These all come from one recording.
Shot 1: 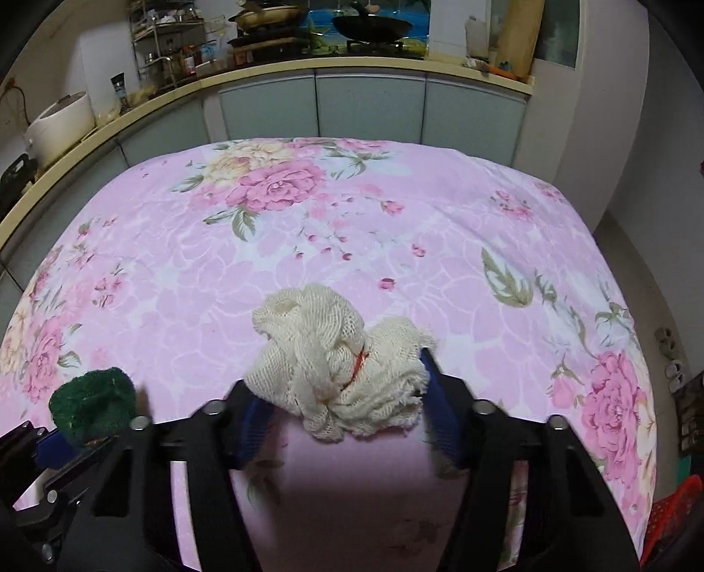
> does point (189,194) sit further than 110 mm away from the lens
yes
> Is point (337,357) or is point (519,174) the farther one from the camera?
point (519,174)
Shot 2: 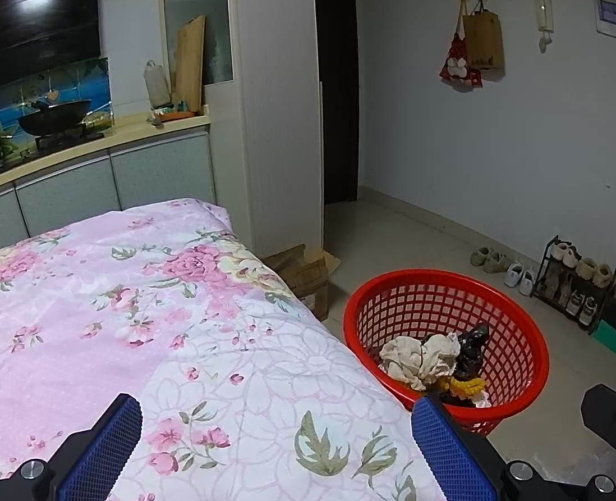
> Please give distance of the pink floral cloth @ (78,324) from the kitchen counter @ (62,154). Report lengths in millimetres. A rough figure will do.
969 mm
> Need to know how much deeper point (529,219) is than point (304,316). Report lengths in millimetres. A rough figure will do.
1371 mm
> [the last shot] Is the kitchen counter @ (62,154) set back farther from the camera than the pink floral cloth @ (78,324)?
yes
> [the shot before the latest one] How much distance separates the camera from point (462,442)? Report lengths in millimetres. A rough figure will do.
66 mm
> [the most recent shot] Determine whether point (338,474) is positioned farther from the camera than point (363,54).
no
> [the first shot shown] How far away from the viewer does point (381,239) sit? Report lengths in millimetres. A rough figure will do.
166 mm
